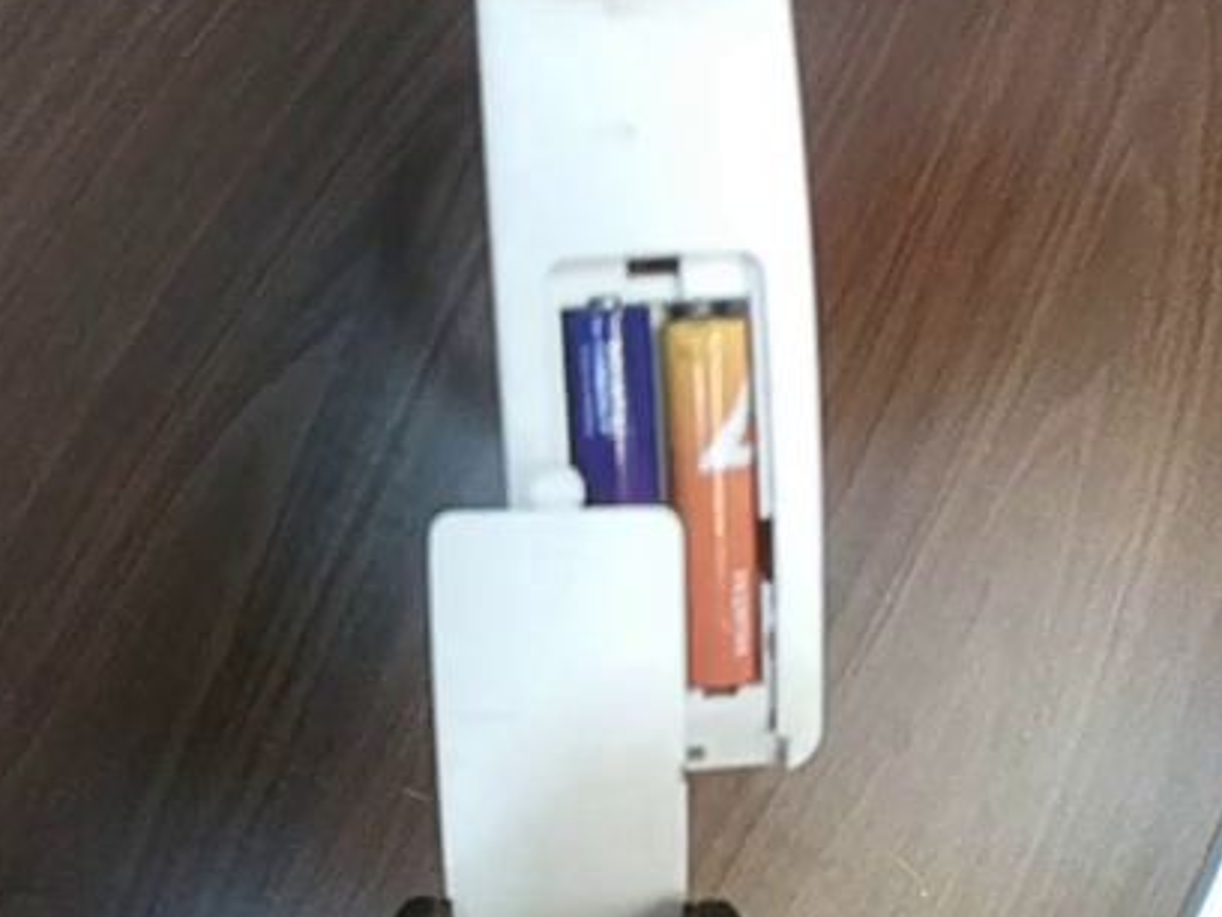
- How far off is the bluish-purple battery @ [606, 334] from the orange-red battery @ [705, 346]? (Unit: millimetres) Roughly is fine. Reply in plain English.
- The distance of the orange-red battery @ [705, 346] from the bluish-purple battery @ [606, 334] is about 11 mm.
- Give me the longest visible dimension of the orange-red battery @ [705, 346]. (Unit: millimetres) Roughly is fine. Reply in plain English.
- Taking its longest dimension, the orange-red battery @ [705, 346] measures about 43 mm.
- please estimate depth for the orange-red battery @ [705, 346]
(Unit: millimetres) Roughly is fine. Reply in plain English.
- The depth of the orange-red battery @ [705, 346] is 109 mm.
